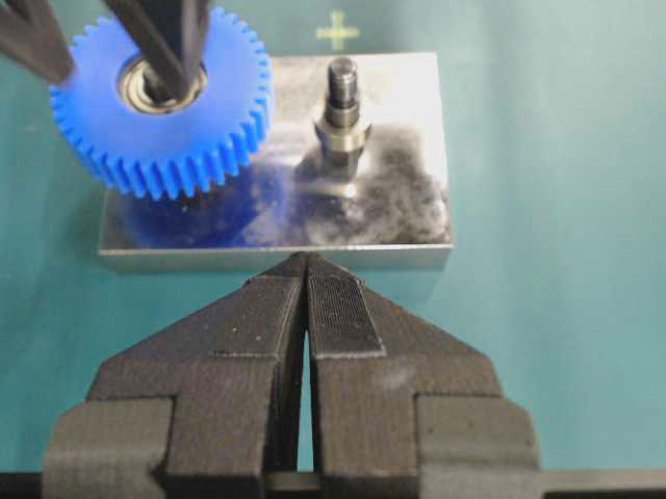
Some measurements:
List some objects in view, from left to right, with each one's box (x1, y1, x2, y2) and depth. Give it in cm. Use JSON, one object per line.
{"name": "metal block", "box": [99, 53, 453, 271], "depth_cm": 27.8}
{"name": "threaded metal shaft", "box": [328, 57, 358, 109], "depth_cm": 24.0}

